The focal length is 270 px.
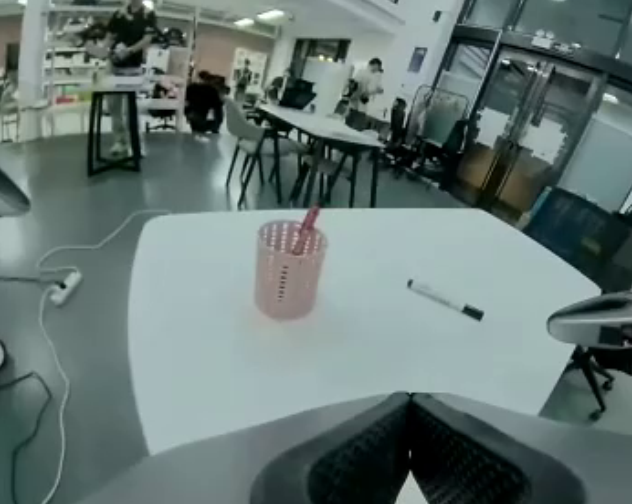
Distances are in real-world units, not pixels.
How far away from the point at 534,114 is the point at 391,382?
424.1 cm

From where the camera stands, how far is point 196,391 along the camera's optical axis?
264 mm

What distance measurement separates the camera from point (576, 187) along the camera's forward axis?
241.2 centimetres

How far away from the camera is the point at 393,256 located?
553mm

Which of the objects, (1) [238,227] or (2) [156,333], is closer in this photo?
(2) [156,333]

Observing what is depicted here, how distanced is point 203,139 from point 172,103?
2.735ft

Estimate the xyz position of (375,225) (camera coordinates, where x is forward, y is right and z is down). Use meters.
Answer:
(0.669, 0.143, -0.066)

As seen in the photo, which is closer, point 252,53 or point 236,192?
point 236,192

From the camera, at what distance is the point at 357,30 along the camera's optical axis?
4.786 metres

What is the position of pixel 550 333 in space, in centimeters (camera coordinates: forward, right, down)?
(20.5, 23.1, 8.5)

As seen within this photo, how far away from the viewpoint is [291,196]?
2.593 meters

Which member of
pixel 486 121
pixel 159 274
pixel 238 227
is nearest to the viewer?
pixel 159 274

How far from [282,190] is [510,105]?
3.365 meters

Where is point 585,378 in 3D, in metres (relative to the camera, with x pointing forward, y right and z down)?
(1.114, 1.664, 0.856)

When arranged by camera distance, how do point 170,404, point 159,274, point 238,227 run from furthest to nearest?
point 238,227 > point 159,274 > point 170,404

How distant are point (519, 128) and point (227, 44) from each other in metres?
5.540

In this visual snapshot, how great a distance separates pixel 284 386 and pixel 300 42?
7.055 meters

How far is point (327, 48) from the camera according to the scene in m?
5.326

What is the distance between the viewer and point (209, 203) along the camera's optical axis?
2285 millimetres

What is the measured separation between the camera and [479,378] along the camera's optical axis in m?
0.305

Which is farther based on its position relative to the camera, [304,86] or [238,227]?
[304,86]

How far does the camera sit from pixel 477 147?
138.58 inches

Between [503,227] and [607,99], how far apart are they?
3.411m
